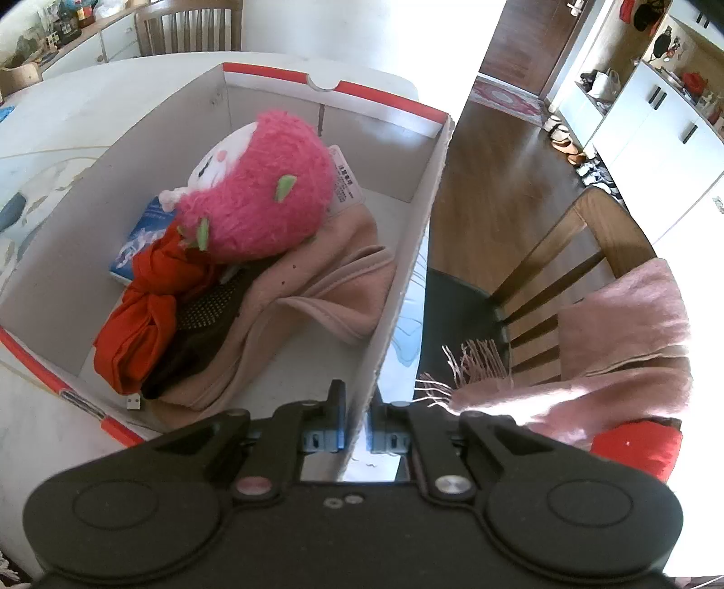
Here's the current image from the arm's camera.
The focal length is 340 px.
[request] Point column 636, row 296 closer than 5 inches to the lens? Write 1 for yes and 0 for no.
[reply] 0
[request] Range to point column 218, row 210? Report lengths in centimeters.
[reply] Looks like 14.5 centimeters.
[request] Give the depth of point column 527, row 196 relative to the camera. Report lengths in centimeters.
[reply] It's roughly 152.8 centimeters from the lens.
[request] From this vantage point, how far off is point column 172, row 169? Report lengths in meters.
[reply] About 0.231 meters from the camera.
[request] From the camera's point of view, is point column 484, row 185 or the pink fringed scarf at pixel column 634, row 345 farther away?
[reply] Point column 484, row 185 is further.
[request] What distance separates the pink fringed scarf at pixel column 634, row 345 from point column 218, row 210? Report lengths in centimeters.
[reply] Looks like 44.9 centimeters.
